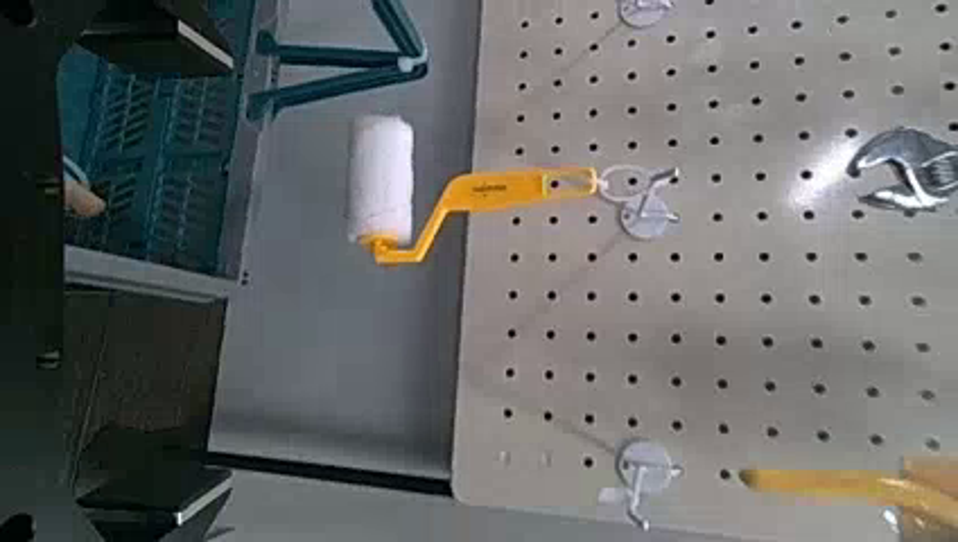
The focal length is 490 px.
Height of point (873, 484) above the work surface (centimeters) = 12.4
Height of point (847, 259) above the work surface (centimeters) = 3.0
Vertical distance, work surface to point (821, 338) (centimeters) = 3.0
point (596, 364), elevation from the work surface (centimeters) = 3.5
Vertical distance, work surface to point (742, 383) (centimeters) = 3.2
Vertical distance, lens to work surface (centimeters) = 39.6
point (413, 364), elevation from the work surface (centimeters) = 0.0
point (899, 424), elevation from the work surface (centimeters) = 2.9
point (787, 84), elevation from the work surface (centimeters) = 3.1
